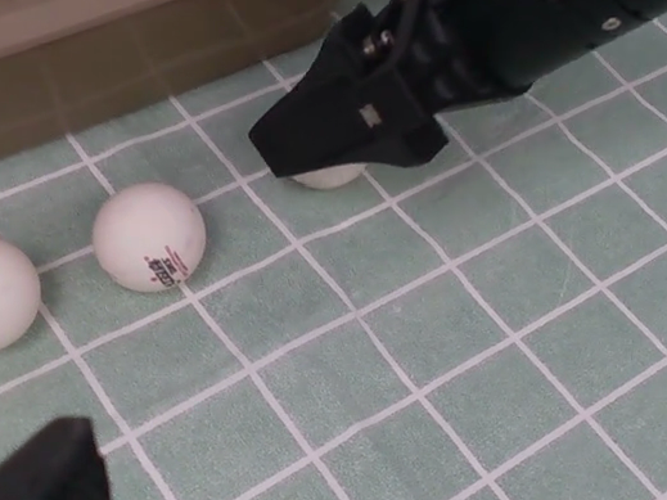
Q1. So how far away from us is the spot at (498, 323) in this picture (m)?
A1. Around 0.45 metres.

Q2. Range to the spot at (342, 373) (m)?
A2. Depth: 0.43 metres.

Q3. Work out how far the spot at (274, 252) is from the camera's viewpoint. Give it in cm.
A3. About 46 centimetres.

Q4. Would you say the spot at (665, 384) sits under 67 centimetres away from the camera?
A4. yes

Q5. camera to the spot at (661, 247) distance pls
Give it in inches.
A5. 19 inches.

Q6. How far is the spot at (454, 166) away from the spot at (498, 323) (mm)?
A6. Around 83 millimetres, point to point.

